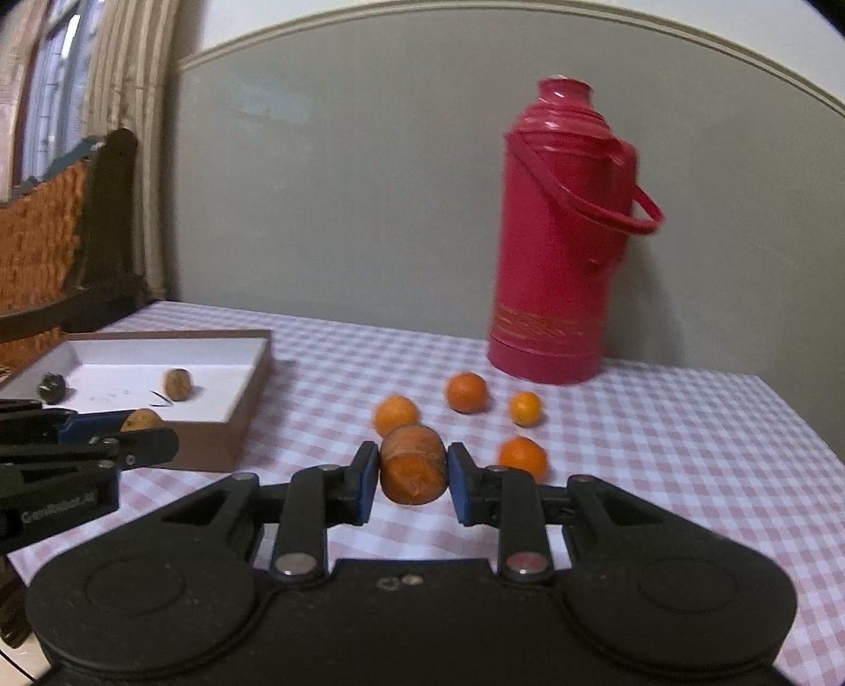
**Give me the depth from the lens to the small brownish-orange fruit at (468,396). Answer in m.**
0.368 m

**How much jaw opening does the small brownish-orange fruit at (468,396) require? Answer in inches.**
1.6 in

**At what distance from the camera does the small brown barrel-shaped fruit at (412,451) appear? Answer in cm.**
12.9 cm

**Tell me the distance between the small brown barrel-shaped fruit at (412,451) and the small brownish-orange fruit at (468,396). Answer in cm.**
24.5 cm

